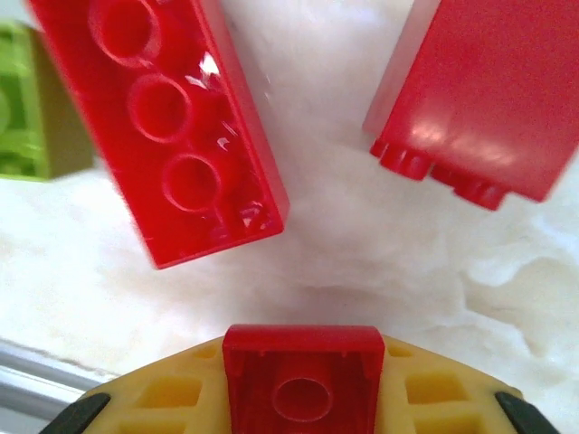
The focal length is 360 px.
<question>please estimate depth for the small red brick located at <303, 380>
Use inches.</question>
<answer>3.0 in</answer>
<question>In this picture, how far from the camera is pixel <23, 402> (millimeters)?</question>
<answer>129 mm</answer>
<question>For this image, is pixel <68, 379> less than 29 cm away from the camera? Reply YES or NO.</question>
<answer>YES</answer>
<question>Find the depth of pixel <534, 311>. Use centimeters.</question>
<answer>10.1 cm</answer>
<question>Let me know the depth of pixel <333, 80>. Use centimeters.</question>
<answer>8.7 cm</answer>
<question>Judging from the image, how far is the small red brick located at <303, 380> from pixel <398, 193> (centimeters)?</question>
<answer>5.2 cm</answer>
